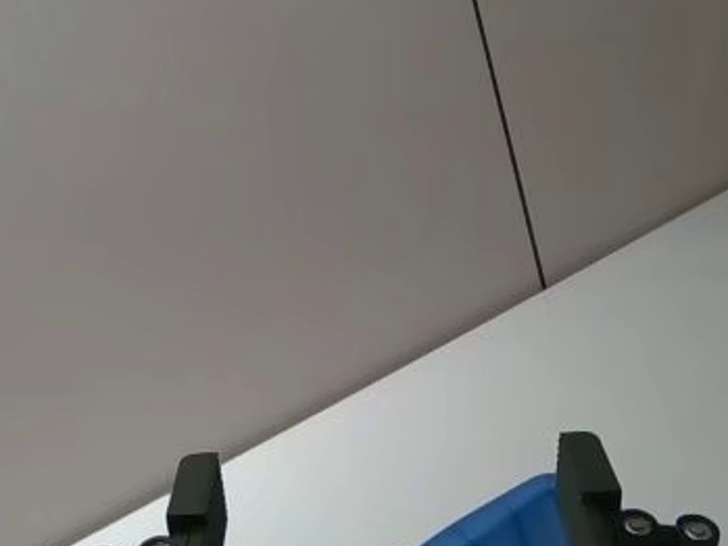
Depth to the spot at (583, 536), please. approx. 16.7 centimetres
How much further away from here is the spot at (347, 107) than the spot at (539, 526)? approx. 19.9 centimetres
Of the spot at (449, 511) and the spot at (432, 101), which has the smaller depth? the spot at (449, 511)
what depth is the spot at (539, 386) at approx. 53.9 centimetres
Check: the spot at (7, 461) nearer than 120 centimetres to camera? yes
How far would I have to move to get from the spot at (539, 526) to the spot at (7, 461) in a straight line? approx. 31.6 centimetres
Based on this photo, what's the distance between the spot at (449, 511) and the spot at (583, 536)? approx. 30.0 centimetres
